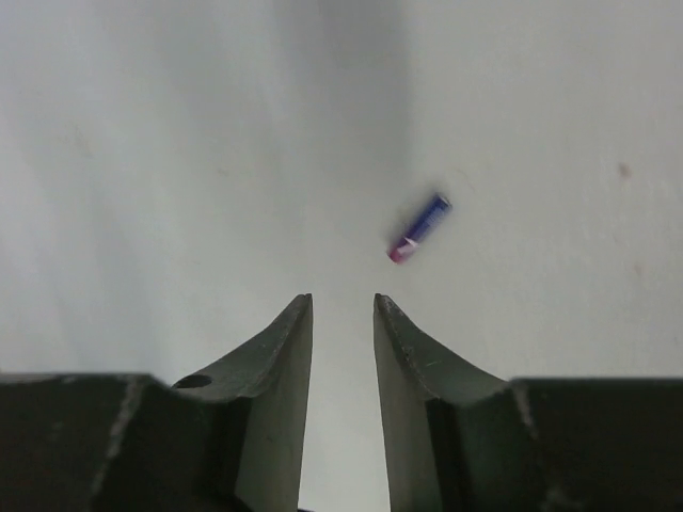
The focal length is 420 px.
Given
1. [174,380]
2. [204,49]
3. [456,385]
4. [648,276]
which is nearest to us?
[456,385]

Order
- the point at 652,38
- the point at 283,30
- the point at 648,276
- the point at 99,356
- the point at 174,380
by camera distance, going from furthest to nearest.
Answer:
the point at 99,356 → the point at 174,380 → the point at 283,30 → the point at 648,276 → the point at 652,38

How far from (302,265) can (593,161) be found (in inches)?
6.54

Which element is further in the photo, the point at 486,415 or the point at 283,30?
the point at 283,30

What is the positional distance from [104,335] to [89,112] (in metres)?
0.188

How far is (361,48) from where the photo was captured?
0.211 m

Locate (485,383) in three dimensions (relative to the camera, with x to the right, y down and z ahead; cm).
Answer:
(2.5, 2.2, 7.4)

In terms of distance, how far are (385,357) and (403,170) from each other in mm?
136

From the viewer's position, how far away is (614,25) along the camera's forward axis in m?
0.171

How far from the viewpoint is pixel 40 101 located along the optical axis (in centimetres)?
30.8

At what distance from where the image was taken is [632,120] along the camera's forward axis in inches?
7.00

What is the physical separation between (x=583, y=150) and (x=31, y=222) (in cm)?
41.4

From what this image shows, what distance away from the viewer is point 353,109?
0.727 feet

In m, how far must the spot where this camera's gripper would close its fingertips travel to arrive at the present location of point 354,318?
0.113

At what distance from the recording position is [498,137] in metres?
0.199

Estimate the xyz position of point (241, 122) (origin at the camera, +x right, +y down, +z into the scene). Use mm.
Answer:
(-63, -82, 249)

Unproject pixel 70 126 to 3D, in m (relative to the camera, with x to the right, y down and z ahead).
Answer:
(-0.202, -0.098, 0.303)

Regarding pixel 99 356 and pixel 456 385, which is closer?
pixel 456 385

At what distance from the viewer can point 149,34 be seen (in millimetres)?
255

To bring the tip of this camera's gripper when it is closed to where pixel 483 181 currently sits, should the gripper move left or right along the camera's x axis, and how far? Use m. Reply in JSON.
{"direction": "right", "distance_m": 0.070}

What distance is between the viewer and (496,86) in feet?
0.634

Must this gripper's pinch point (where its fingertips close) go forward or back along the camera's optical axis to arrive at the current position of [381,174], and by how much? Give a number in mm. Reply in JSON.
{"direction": "forward", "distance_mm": 77}

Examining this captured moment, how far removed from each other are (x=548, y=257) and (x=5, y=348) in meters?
0.521

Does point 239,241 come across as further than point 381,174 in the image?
Yes

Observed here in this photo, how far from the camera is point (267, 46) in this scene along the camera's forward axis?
0.229 metres

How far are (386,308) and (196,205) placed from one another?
198 mm

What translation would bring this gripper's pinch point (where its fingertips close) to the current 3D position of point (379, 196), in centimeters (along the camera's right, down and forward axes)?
(1.9, -5.1, 8.2)
